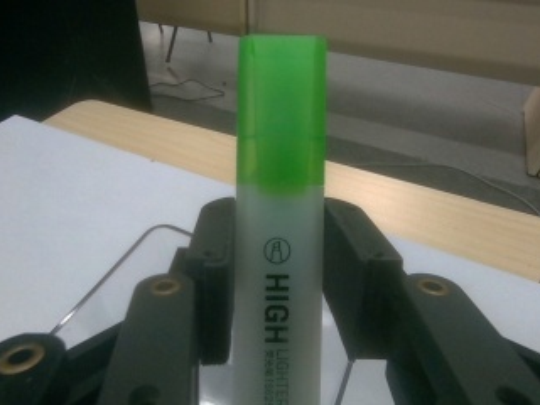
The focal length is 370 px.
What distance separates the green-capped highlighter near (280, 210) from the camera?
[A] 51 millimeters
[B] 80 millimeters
[B] 80 millimeters
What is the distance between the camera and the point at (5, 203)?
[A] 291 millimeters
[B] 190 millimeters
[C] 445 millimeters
[A] 291 millimeters
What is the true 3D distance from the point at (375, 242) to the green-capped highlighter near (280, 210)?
21 millimeters.
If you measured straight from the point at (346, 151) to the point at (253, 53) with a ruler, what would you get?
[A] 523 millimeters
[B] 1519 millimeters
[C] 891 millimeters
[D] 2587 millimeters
[B] 1519 millimeters
